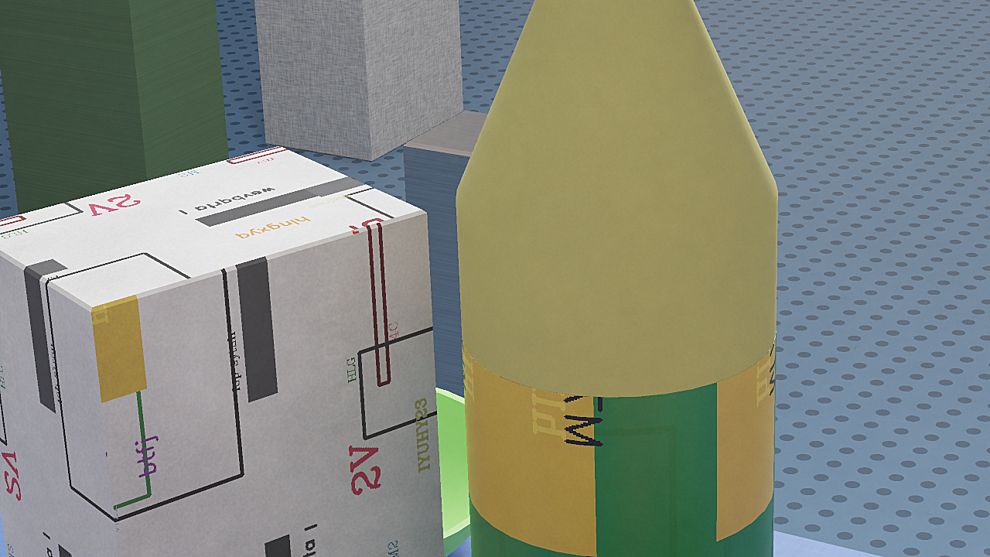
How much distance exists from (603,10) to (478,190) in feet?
0.169

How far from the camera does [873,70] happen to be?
12.587ft

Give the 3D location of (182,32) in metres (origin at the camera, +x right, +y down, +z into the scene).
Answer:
(-0.408, -0.321, 2.886)

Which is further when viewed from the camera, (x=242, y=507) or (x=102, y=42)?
(x=102, y=42)

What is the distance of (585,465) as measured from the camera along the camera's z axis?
510 millimetres

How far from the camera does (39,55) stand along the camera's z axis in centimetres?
289.6

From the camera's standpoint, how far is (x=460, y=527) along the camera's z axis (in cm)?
68.9

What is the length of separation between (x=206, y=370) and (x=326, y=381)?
0.034 metres

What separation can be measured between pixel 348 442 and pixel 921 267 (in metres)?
2.545

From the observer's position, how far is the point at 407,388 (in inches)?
21.40

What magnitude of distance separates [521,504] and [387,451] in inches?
1.62

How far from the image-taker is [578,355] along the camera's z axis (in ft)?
1.640

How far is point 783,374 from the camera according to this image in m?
2.705

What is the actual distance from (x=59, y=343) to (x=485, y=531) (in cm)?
11.4

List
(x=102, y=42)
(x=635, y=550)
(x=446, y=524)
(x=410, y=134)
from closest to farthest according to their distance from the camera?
(x=635, y=550) < (x=446, y=524) < (x=102, y=42) < (x=410, y=134)

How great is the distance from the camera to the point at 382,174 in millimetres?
3432

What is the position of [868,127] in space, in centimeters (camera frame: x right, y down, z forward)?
(60.1, -24.3, 355.8)

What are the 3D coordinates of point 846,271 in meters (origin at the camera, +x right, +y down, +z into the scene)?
(0.477, -0.010, 3.003)

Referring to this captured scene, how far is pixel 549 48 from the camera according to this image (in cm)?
49.5

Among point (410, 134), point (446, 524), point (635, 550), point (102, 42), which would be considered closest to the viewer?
point (635, 550)

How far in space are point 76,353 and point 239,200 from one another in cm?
6.7

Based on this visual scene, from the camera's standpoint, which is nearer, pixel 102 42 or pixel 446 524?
pixel 446 524
